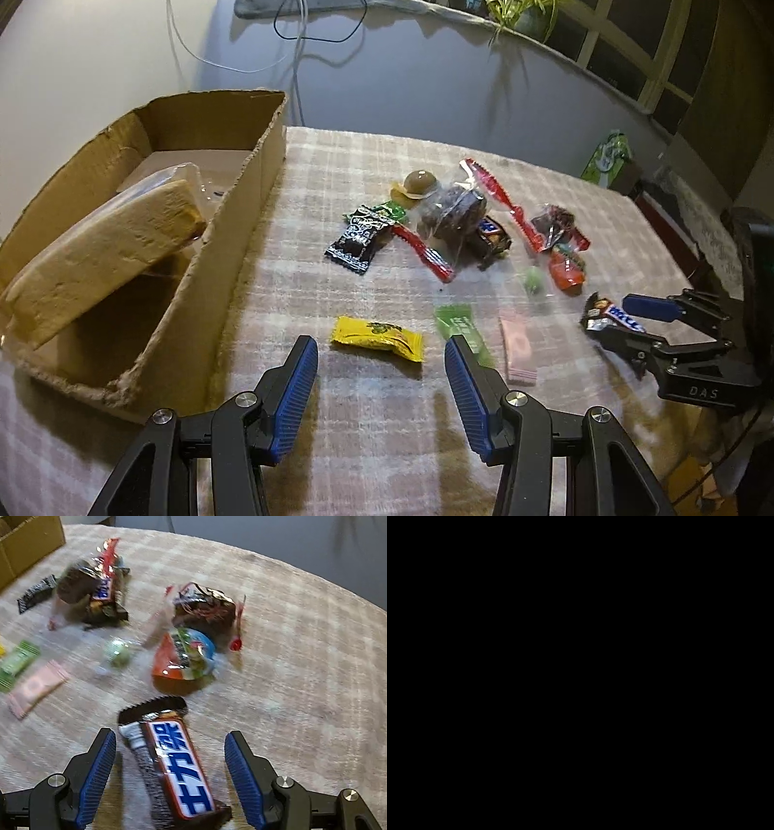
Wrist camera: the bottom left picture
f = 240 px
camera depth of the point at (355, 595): 24.4 cm.
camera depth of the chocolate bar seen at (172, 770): 10.4 cm.
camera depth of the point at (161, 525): 66.4 cm.
